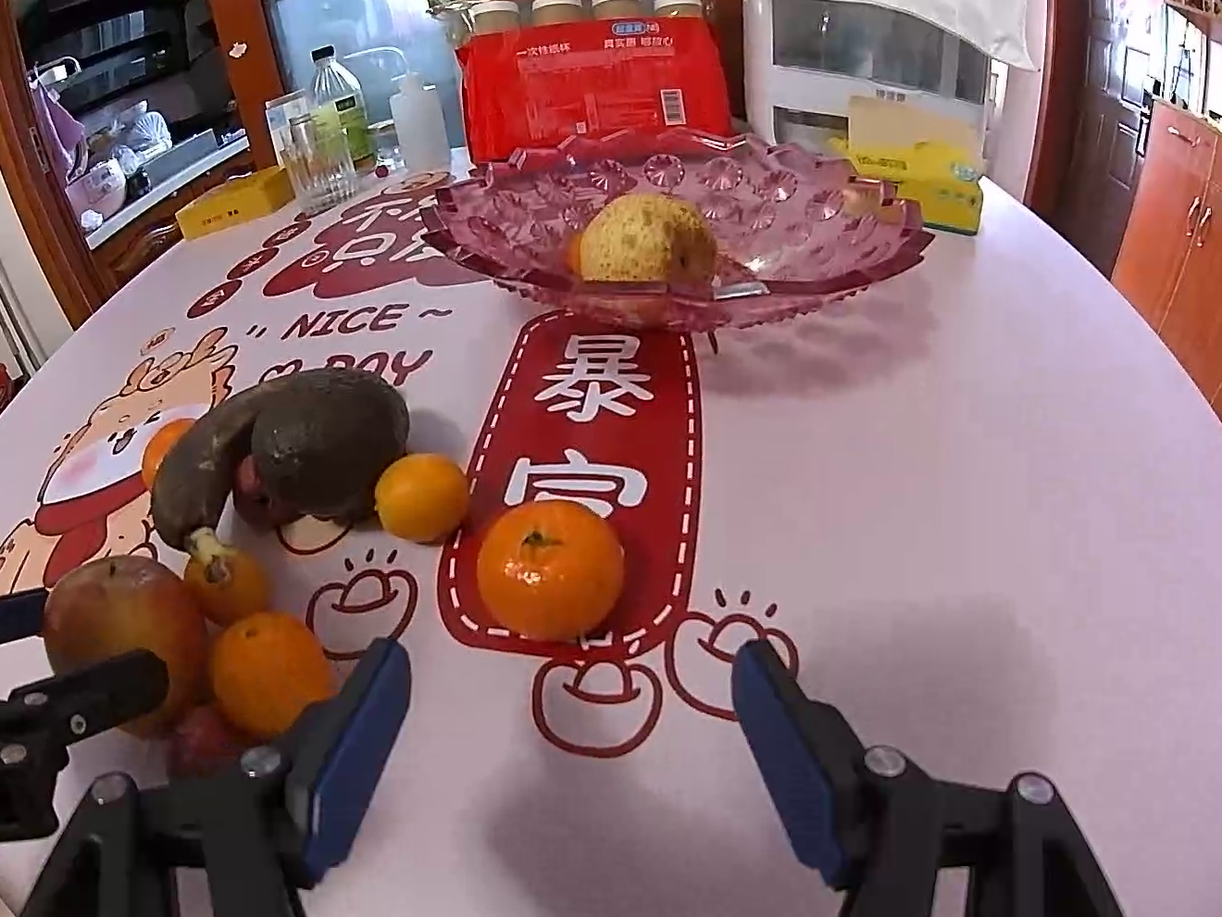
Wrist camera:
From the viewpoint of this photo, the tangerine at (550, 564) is 6.3 in away.
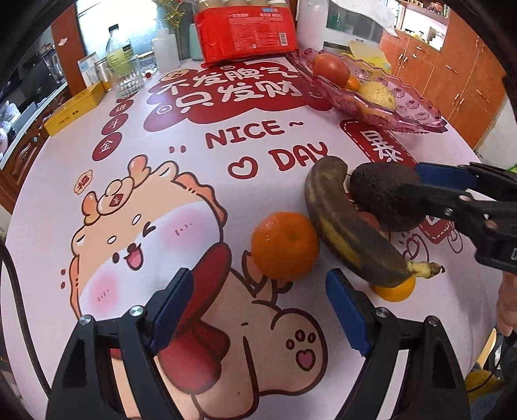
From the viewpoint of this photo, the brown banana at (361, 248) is 3.9 in away.
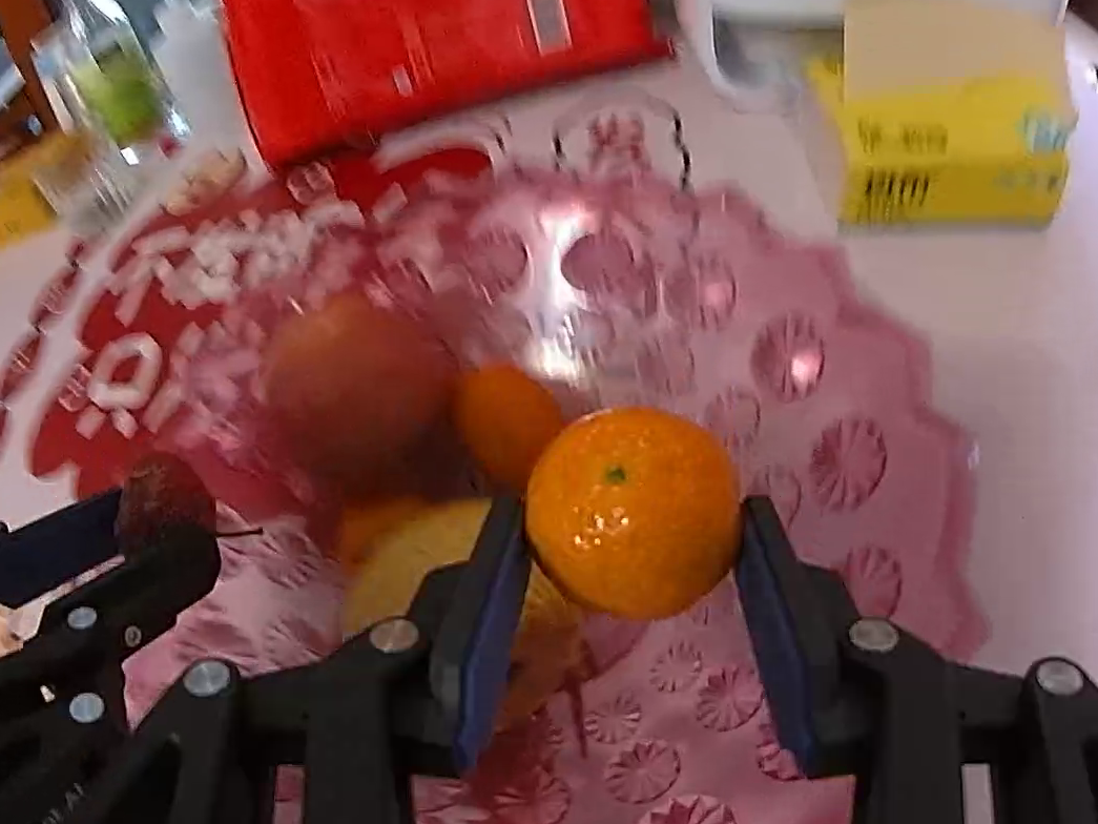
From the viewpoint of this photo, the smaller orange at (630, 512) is 3.8 in away.
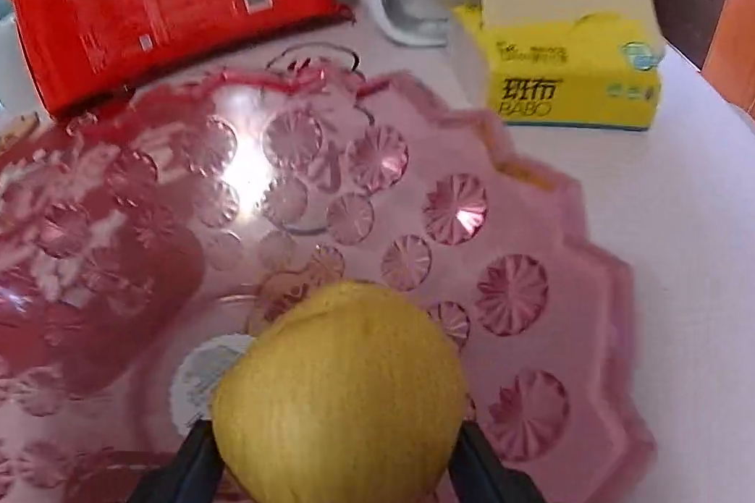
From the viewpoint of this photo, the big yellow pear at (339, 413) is 3.5 in away.
